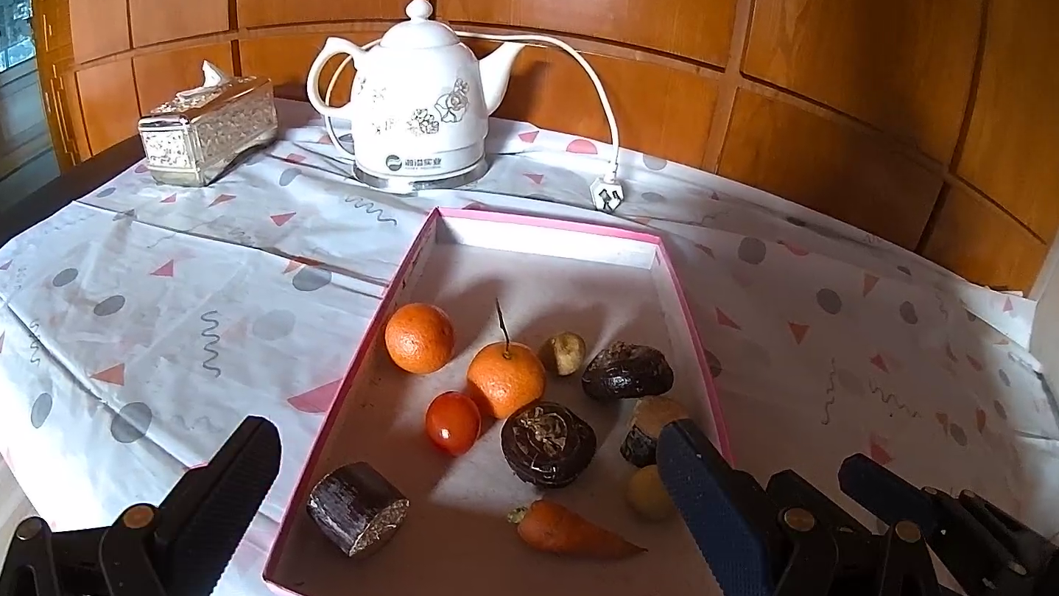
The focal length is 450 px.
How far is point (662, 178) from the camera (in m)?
0.50
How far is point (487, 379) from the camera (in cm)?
22.2
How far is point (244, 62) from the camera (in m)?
0.66
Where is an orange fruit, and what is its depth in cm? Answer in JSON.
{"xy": [420, 336], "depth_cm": 24.1}
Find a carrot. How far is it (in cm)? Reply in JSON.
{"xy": [551, 528], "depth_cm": 16.5}
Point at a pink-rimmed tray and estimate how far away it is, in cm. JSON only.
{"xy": [456, 575], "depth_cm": 16.3}
